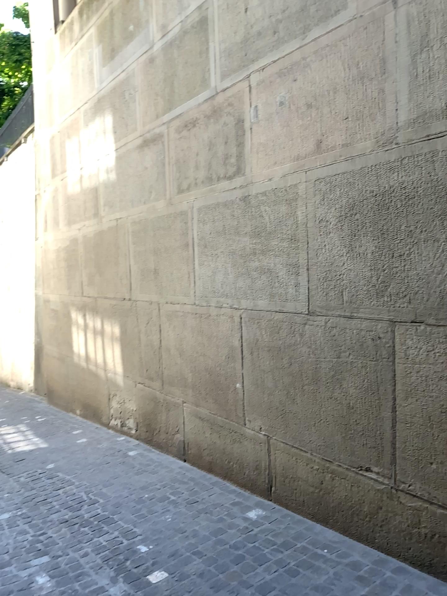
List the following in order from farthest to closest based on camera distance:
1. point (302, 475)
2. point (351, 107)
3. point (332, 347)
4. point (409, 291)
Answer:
point (302, 475)
point (332, 347)
point (351, 107)
point (409, 291)

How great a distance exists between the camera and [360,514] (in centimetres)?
288

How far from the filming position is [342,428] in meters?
2.96

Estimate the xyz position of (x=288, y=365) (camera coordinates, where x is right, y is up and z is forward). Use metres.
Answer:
(0.43, -0.46, 3.33)

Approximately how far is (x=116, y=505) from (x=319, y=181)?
110 inches

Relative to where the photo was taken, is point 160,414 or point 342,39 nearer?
point 342,39

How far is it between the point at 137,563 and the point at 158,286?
2498 millimetres

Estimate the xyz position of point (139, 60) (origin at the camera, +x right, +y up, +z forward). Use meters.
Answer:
(-0.85, 2.35, 4.97)

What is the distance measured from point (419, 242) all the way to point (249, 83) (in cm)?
179

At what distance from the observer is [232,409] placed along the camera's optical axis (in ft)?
12.8

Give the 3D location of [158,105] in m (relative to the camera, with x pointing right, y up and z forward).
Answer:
(-0.62, 1.79, 4.64)

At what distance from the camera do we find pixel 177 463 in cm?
455

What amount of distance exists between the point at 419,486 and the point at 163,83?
3870 mm

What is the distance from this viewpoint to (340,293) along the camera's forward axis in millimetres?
2918

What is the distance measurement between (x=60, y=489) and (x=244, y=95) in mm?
3523

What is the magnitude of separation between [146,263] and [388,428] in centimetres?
303

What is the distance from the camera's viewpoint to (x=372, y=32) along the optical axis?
2.62 m

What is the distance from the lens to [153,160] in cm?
477

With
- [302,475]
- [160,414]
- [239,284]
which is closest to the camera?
[302,475]

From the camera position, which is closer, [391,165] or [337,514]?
[391,165]

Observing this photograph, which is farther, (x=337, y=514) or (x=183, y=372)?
(x=183, y=372)

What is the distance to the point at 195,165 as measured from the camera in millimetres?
4137

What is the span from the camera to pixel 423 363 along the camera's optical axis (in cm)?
249
